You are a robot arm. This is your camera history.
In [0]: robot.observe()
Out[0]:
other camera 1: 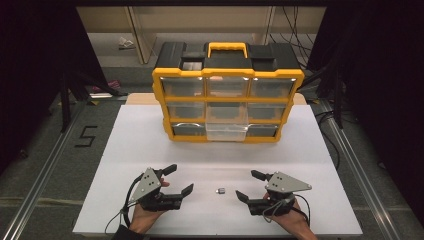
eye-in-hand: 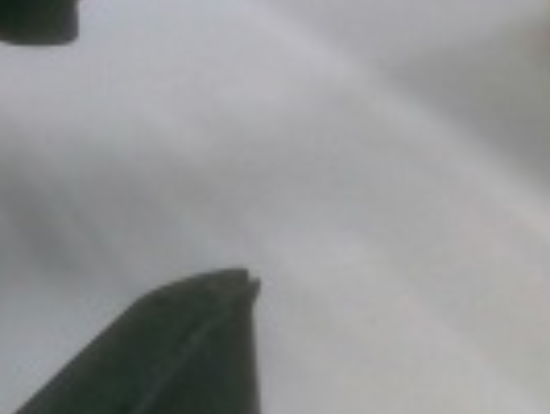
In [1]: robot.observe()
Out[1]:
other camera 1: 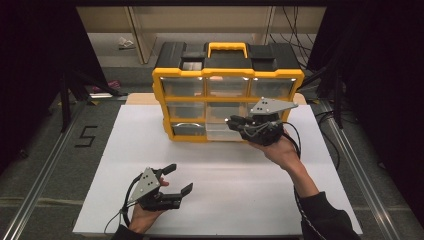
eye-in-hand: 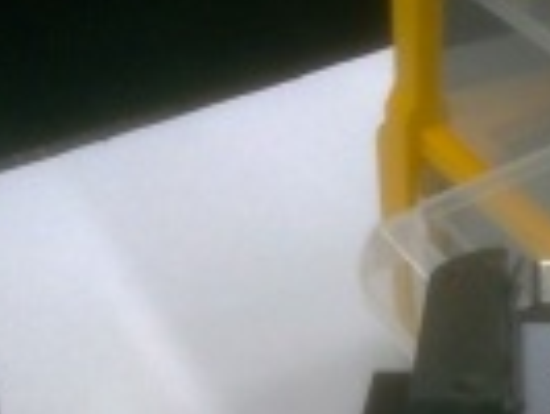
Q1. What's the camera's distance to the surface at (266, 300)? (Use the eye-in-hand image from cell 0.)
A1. 27.4 cm.

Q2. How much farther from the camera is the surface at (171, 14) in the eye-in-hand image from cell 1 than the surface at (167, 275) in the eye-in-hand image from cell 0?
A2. 26.7 cm.

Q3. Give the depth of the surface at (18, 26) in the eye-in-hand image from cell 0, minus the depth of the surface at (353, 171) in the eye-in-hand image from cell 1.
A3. -32.3 cm.

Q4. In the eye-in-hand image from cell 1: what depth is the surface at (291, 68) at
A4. 60.9 cm.

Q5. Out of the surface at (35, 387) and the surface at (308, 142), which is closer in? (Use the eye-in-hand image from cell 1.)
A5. The surface at (35, 387).

